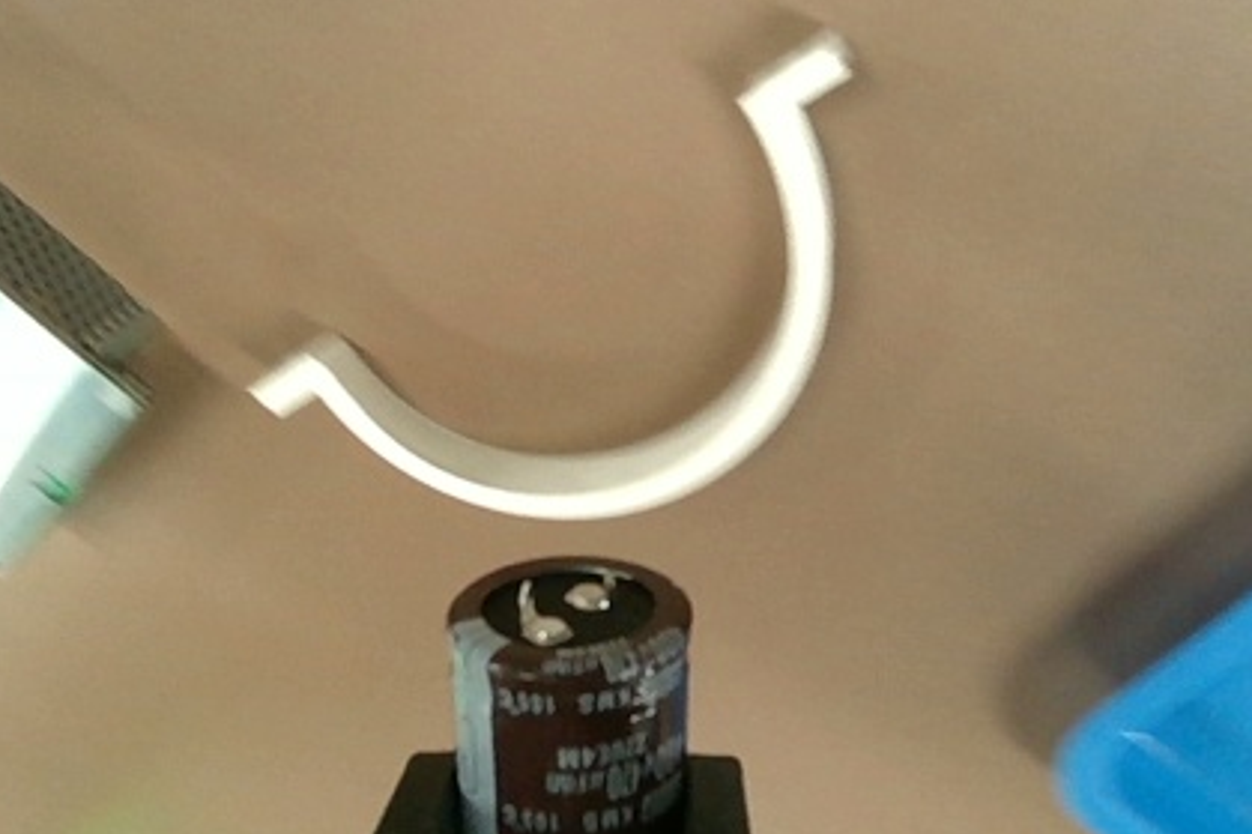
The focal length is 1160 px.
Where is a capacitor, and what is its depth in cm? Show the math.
Location: (569, 647)
Edges: (458, 769), (682, 769)
Size in the image = 682 - 458 = 224 px
Physical size: about 2.7 cm
Depth = focal length * physical size / size in the image = 1160 * 2.7 / 224 = 14.0 cm
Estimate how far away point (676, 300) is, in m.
0.346
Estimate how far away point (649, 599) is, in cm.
14.1
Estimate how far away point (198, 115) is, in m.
0.339
